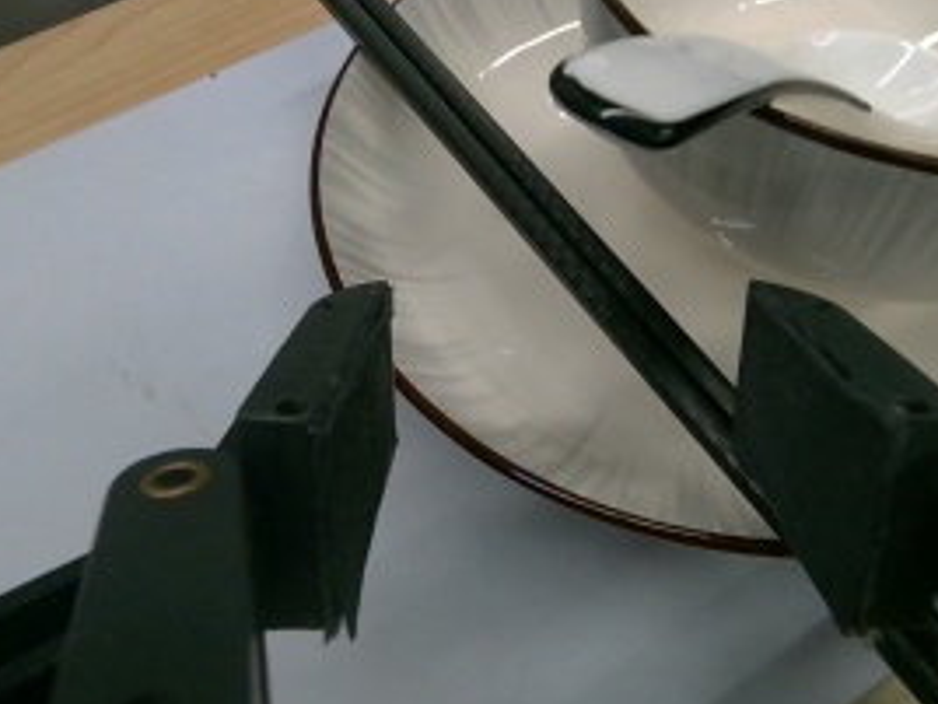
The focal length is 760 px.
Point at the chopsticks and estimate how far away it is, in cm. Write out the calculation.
Location: (519, 204)
Opposite edges: (533, 247), (576, 210)
Size in pixels = √((576 - 533)² + (247 - 210)²) = 57 px
Actual size ≈ 1.1 cm
Distance from the camera = focal length × actual size / size in pixels = 760 × 1.1 / 57 = 14.7 cm
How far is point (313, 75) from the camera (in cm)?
22.6
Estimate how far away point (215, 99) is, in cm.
22.4
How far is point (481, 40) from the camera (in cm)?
20.2
